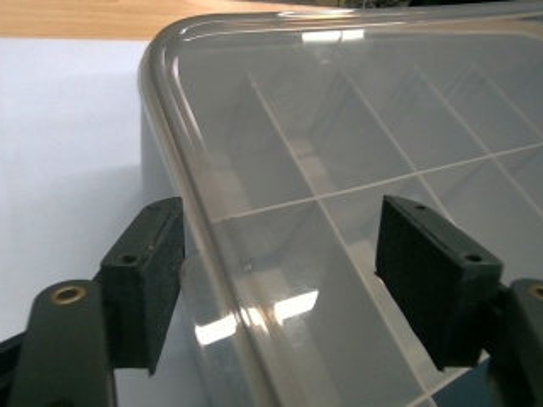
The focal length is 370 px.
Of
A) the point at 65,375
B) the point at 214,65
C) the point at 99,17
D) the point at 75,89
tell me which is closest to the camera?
the point at 65,375

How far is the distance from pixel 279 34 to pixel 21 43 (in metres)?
0.170

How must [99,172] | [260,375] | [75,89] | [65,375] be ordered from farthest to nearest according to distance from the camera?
[75,89]
[99,172]
[260,375]
[65,375]

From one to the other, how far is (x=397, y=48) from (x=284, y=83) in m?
0.083

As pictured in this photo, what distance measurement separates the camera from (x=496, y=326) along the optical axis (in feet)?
0.231

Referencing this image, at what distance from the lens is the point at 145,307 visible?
67mm

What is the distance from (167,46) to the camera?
143 mm

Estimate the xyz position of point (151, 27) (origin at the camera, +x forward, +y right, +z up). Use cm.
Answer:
(30.0, -10.0, 14.7)

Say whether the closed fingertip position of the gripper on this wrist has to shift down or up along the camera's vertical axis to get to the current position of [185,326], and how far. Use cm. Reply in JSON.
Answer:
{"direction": "down", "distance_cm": 4.6}

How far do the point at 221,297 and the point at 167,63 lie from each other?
0.323 feet

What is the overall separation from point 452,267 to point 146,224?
64mm

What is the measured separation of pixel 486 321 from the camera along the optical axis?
7.3 centimetres

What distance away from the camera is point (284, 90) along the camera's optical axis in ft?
0.612

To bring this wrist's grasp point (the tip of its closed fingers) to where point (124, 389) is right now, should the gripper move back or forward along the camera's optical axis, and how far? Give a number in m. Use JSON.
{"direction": "forward", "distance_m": 0.029}

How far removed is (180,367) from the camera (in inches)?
6.07

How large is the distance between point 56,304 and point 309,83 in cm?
16.6

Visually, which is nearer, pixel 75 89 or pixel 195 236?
pixel 195 236

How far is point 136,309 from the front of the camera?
0.067 m

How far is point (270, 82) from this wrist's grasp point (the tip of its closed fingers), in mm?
97

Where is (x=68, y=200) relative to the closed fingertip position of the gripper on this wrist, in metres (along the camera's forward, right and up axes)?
(0.064, -0.103, 0.009)

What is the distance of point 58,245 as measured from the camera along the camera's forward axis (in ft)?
0.540

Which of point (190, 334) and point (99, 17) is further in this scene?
point (99, 17)

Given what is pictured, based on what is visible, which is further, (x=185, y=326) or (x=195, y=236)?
(x=185, y=326)

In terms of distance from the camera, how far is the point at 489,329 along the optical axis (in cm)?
7.3

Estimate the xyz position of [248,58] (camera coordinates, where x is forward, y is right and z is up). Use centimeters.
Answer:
(17.6, -1.1, 7.0)

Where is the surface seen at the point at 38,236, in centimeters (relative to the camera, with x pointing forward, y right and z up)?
(16.3, -10.9, -1.5)
